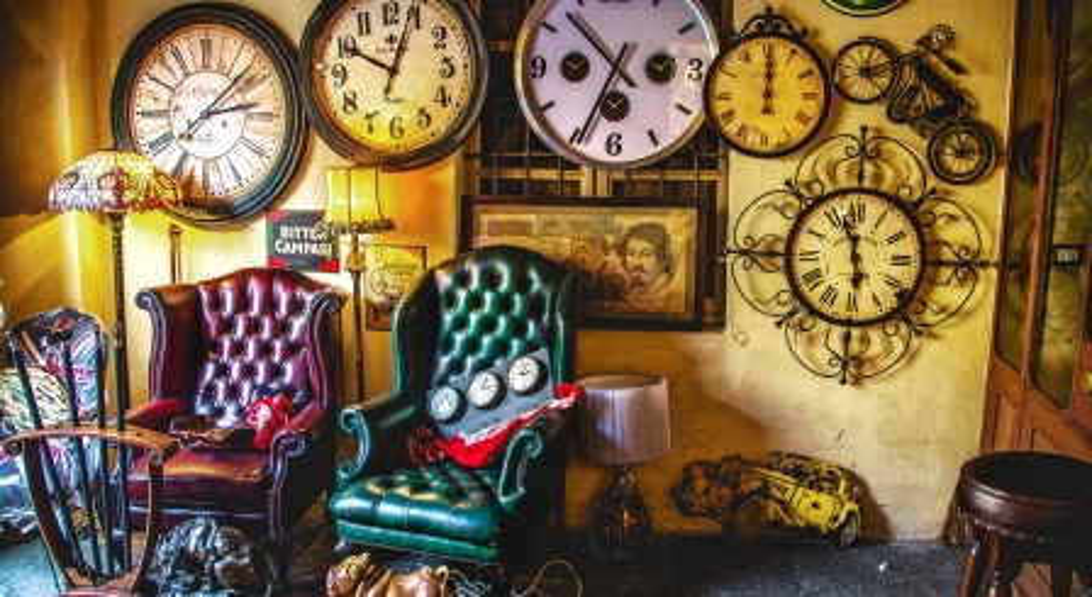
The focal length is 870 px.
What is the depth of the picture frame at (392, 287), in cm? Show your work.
Opposite edges: (389, 245), (389, 330)
Actual span ≈ 36.7 cm
Span in the image = 330 - 245 = 85 px
Depth = focal length * actual span / span in the image = 870 * 36.7 / 85 = 375.6 cm
